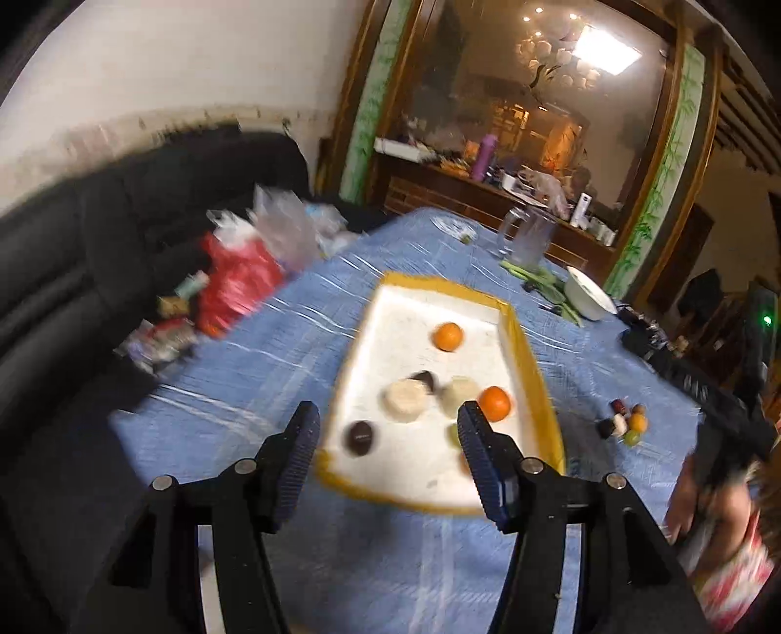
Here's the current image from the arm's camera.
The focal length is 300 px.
To reach the yellow-rimmed white tray located at (530, 371), the dark fruit located at (360, 438) would have to move horizontally in the image, toward the right.
the dark fruit located at (360, 438) is the destination; in depth from the camera, the orange located at (448, 337) goes closer
In image terms, the vertical direction the dark fruit located at (360, 438) must move to reach the orange located at (448, 337) is up.
